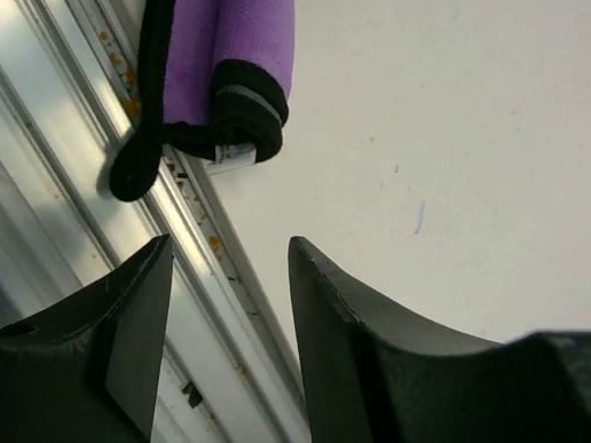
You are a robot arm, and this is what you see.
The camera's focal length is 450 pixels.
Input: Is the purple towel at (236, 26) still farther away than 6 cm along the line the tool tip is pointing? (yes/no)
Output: Yes.
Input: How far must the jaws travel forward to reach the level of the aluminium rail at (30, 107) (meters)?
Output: About 0.072 m.
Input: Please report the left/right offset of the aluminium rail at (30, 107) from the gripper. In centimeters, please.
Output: 8.7 cm to the left.
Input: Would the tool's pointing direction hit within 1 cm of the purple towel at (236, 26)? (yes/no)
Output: No.
